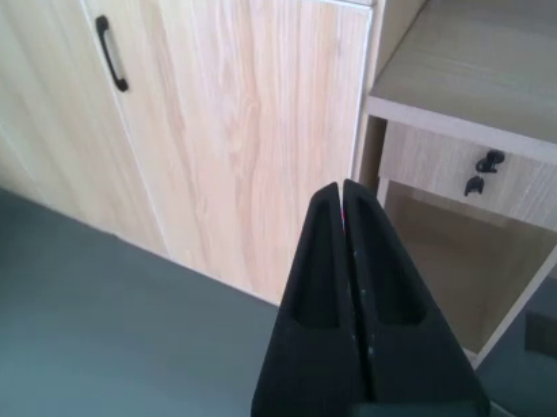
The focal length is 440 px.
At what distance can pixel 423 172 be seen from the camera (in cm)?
58.2

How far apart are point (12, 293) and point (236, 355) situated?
1.970 feet

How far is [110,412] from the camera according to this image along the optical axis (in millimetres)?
944

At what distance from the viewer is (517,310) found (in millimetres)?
711

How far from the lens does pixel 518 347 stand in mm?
975

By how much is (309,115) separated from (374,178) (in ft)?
0.53

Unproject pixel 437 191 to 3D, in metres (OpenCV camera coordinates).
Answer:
(0.216, -0.022, 0.593)

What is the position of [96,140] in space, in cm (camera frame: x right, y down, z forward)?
(-33.6, -12.6, 83.8)

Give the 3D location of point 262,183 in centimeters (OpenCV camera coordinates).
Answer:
(-2.5, -3.9, 71.7)

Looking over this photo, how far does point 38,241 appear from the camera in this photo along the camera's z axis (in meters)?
1.22

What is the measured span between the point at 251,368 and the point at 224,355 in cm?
7.2

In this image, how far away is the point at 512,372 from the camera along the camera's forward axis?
945mm

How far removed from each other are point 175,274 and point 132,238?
14.4 centimetres

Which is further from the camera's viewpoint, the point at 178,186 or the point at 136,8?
the point at 178,186

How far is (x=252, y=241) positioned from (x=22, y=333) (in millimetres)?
643

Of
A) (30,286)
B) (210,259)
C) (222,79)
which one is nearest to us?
(222,79)

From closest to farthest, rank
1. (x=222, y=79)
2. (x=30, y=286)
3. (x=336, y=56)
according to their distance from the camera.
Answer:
(x=336, y=56)
(x=222, y=79)
(x=30, y=286)

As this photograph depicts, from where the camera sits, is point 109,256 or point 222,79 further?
point 109,256

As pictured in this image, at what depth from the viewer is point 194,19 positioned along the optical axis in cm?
55.5

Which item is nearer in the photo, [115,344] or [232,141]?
[232,141]

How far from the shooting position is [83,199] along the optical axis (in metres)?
1.04

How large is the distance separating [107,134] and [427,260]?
0.71 m

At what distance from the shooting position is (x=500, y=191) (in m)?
0.56
